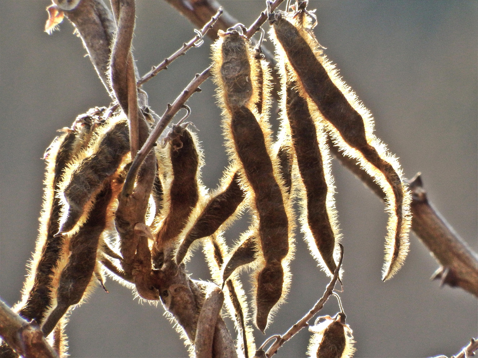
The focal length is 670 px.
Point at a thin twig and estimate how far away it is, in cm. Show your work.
Location: (182, 49)
Edge pixels: (138, 86), (222, 11)
Span in pixels = sqrt((222 - 138)^2 + (86 - 11)^2) = 113 px
Real span ≈ 2.6 cm
Depth = focal length * real span / span in pixels = 670 * 2.6 / 113 = 15.4 cm
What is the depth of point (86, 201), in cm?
13.1
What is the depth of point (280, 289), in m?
0.135
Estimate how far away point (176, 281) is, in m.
0.140
